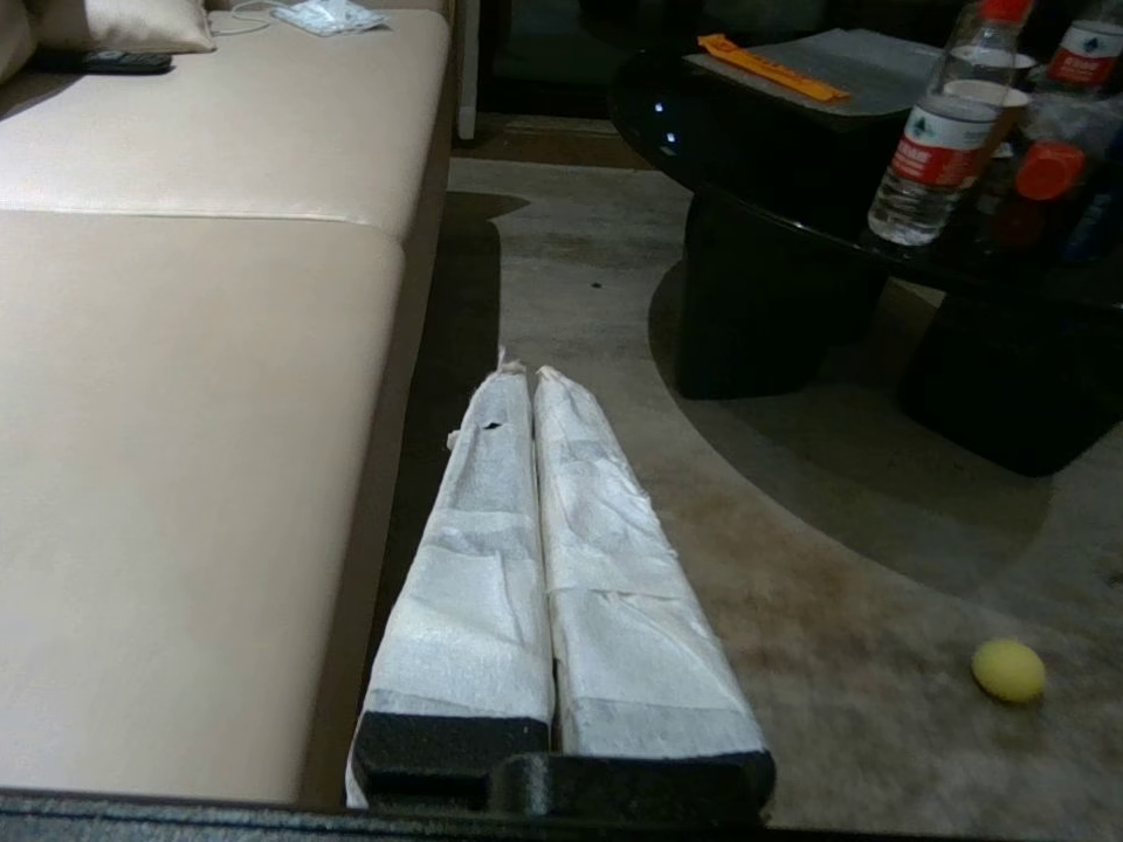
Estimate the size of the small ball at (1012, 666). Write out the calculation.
Real span ≈ 6.9 cm
Edge pixels: (992, 698), (1026, 647)
Span in the image = √((1026 − 992)² + (698 − 647)²) = 61 px
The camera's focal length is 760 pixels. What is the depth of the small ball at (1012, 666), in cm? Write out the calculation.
Distance = focal length × real span ÷ span in the image = 760 × 6.9 ÷ 61 = 86.0 cm
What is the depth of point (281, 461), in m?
0.48
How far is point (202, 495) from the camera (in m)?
0.45
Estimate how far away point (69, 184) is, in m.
0.79
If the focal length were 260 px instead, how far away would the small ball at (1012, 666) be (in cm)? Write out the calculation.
Distance = focal length × real span ÷ span in the image = 260 × 6.9 ÷ 61 = 29.4 cm
